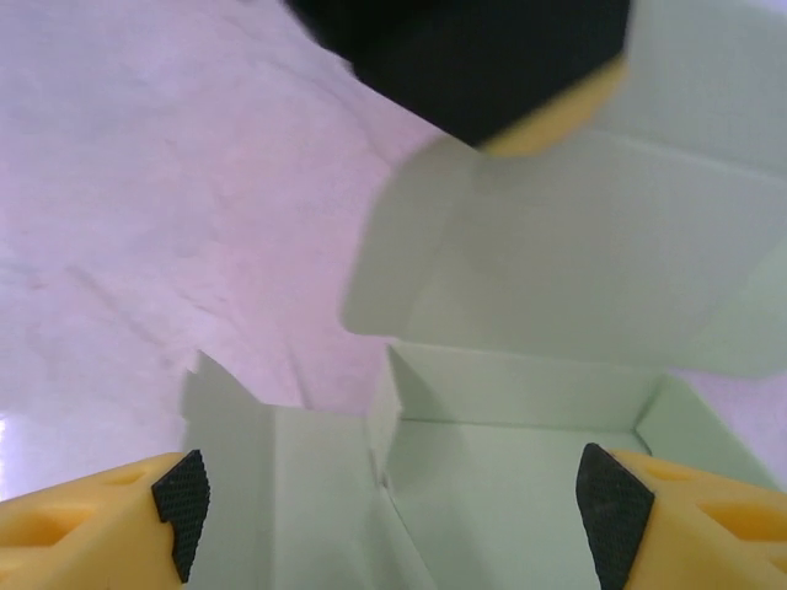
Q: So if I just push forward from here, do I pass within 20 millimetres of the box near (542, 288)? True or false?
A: false
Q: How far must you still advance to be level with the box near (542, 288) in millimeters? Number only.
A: 93
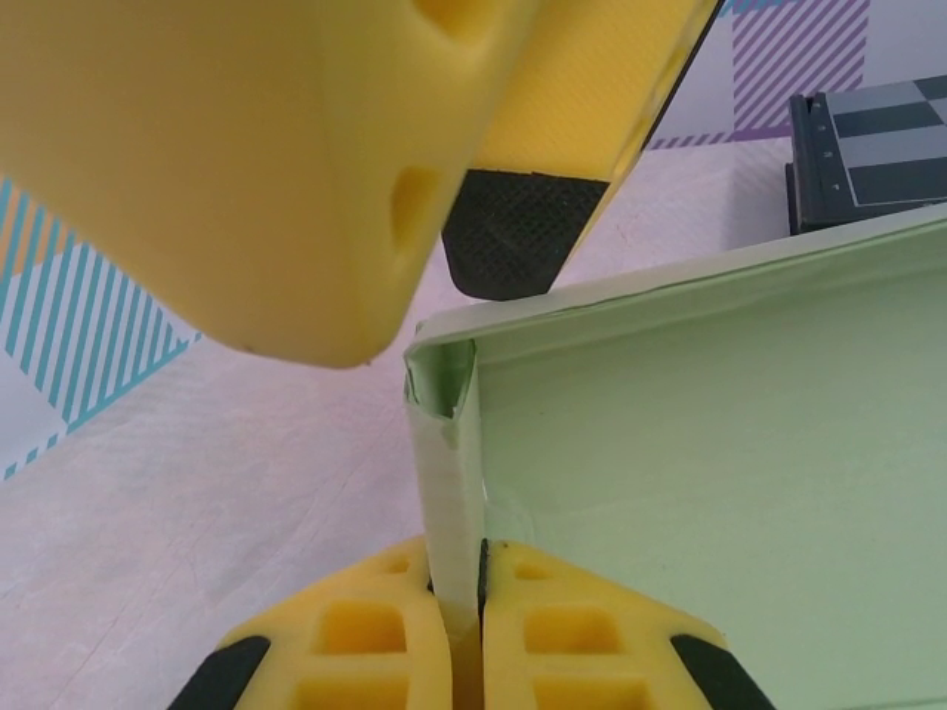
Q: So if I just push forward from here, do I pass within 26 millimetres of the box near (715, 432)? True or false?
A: false
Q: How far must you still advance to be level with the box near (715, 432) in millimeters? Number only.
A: 22
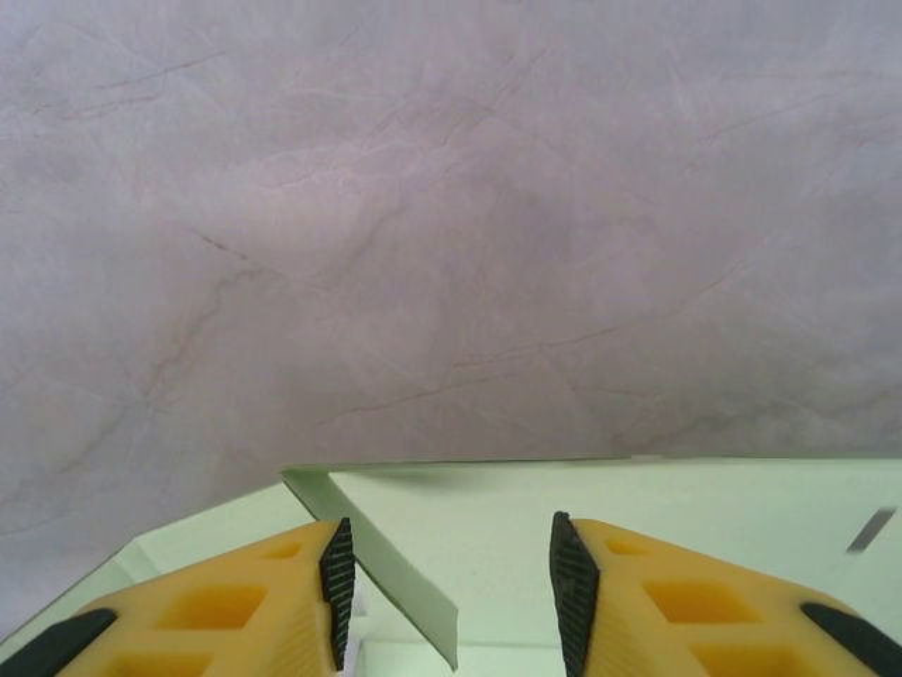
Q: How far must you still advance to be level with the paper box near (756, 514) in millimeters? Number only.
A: 46
